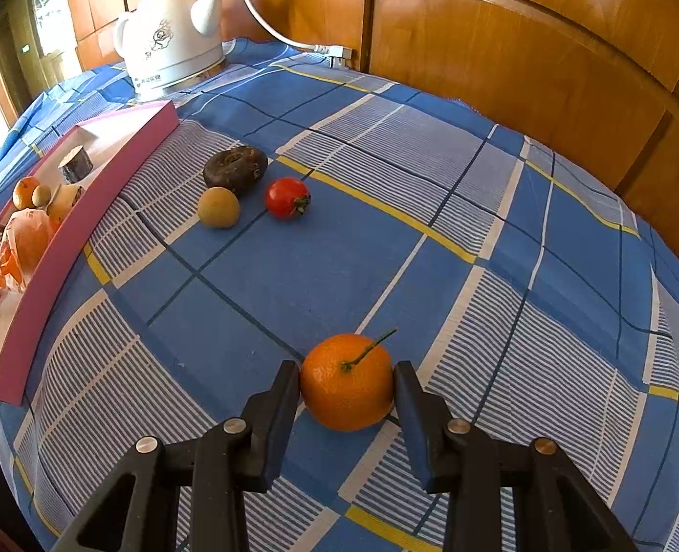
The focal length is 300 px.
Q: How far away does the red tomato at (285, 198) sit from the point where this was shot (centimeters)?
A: About 17.5 centimeters from the camera.
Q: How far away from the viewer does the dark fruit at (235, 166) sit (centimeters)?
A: 18.2 centimeters from the camera.
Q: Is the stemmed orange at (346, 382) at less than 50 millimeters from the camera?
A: No.
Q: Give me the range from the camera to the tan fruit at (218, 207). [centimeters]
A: Around 16.8 centimeters.
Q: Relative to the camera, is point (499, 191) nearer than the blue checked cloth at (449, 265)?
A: No.
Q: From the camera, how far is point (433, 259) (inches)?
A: 6.9 inches from the camera.
